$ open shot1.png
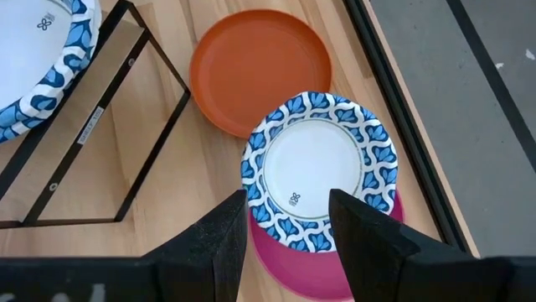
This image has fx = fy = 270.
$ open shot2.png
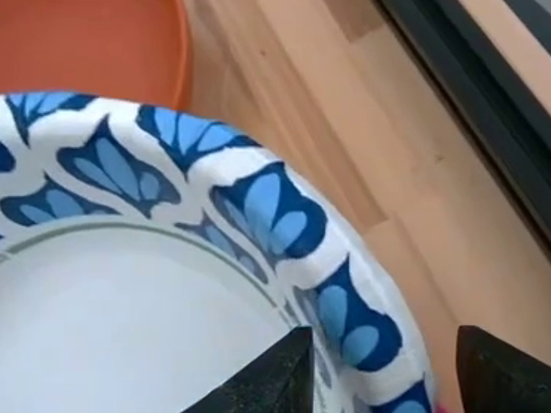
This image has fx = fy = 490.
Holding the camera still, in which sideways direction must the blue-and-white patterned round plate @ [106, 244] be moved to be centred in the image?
Right.

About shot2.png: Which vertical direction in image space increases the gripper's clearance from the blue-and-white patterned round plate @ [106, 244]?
Down.

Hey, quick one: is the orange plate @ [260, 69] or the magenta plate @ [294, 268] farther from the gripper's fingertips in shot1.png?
The orange plate.

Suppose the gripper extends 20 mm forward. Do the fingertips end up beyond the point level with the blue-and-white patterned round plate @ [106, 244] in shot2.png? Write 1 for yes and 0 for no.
0

